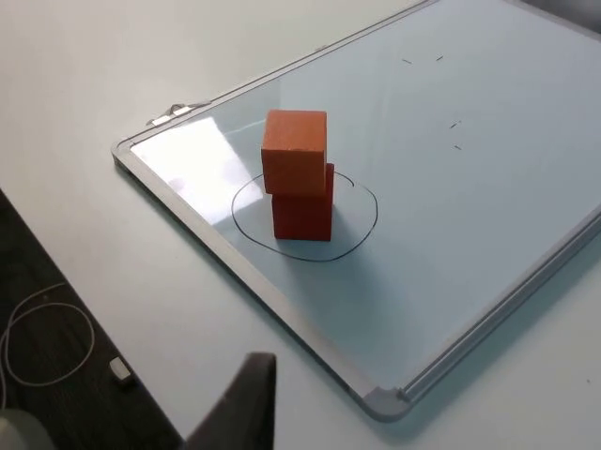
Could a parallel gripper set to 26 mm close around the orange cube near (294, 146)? nope
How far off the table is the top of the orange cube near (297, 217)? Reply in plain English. Its top is 53 mm up.
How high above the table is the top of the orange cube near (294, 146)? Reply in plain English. Its top is 106 mm up.
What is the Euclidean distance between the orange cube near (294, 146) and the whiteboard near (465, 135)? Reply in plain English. About 245 mm, straight-line.
